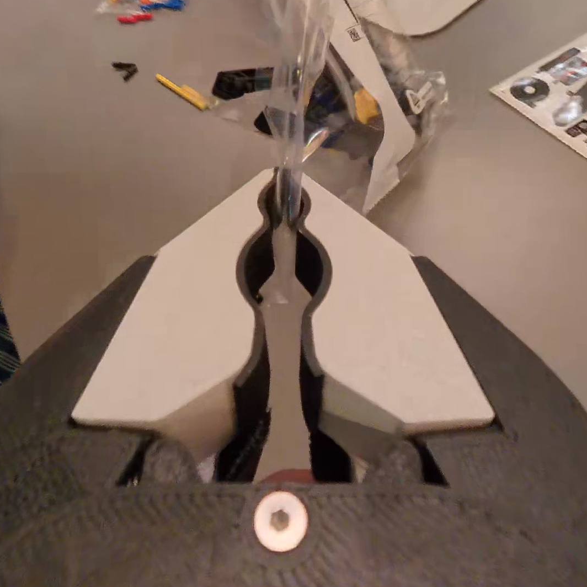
The distance of the yellow axle at pixel (181, 91) from pixel (166, 4) is about 14.9 cm.
The z-distance from the camera to pixel (428, 188) is 26.7 cm.
From where the picture was taken, the yellow axle at pixel (181, 91) is about 34.6 cm away.
